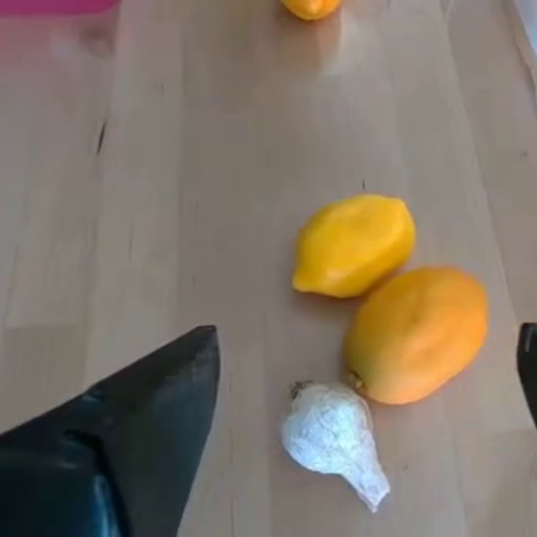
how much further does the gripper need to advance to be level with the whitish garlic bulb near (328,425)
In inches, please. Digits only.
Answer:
3.0
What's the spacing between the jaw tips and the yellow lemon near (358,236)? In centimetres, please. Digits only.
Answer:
13.3
